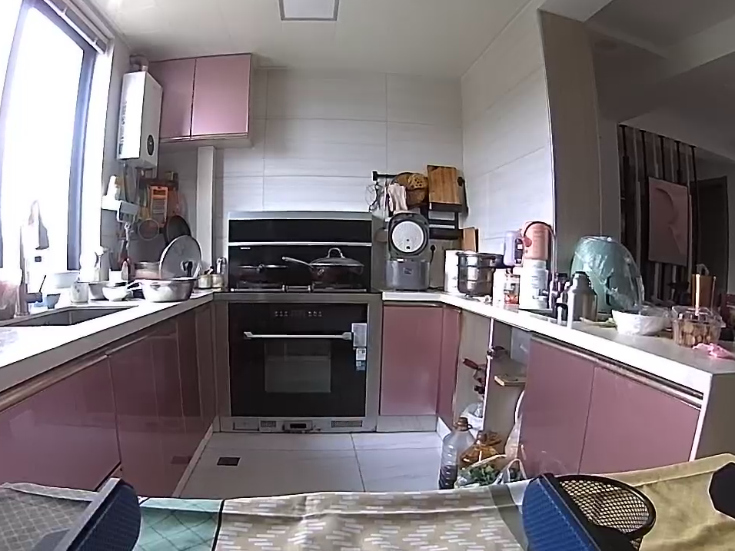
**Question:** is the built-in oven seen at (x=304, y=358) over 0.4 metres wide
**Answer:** yes

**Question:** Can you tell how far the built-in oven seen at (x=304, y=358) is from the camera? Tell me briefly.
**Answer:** The built-in oven seen at (x=304, y=358) lies at roughly 2557 millimetres from the camera.

